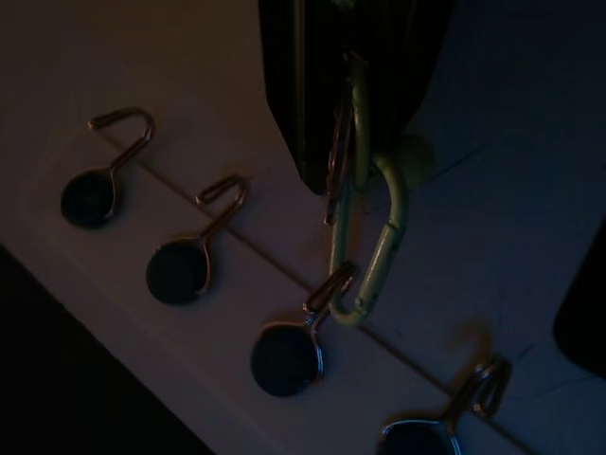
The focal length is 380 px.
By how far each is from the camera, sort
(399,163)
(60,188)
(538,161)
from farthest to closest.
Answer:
(60,188) → (538,161) → (399,163)

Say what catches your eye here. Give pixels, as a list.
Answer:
- carabiner (375,246)

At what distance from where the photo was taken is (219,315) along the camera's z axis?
0.405ft

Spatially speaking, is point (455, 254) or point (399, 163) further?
point (455, 254)

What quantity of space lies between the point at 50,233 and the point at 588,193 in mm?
187

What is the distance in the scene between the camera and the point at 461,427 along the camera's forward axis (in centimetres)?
10.0

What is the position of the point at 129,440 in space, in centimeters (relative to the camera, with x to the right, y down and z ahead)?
(-6.2, 7.3, 13.2)

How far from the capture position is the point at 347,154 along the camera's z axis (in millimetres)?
76

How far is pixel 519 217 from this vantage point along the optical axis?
10.8cm

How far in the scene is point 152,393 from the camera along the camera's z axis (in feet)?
0.426

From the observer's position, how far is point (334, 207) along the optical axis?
0.085 m

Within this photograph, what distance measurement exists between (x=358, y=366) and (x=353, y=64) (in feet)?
0.265

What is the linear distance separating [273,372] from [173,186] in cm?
7.5

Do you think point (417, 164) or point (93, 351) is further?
point (93, 351)

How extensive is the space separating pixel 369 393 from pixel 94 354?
10.4cm

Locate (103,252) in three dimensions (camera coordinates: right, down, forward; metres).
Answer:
(-0.075, 0.007, 0.140)

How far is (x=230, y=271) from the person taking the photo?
0.411 feet

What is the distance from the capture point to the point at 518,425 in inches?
3.83
